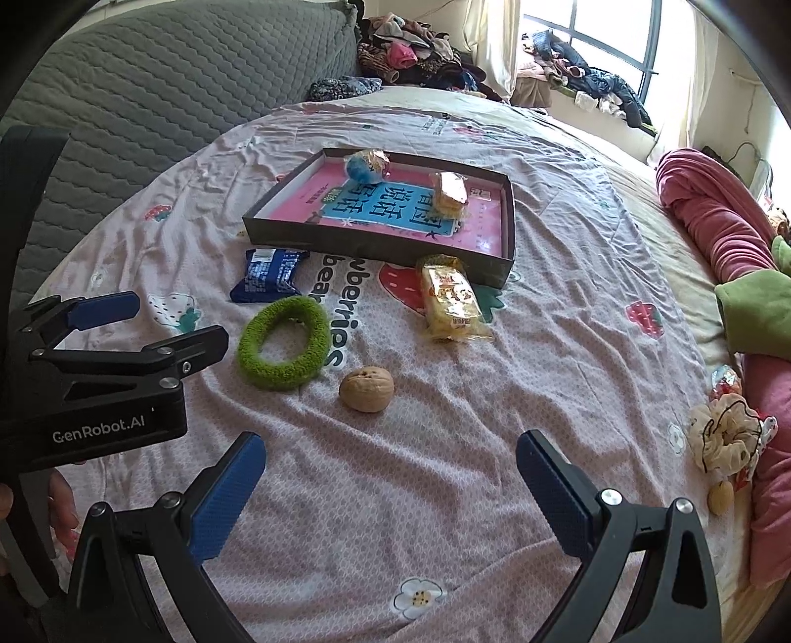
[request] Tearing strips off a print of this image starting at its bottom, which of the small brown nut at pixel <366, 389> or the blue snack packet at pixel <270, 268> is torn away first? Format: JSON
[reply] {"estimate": "the small brown nut"}
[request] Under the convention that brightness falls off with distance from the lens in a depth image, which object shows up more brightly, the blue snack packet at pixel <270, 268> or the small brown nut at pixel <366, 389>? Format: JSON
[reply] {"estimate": "the small brown nut"}
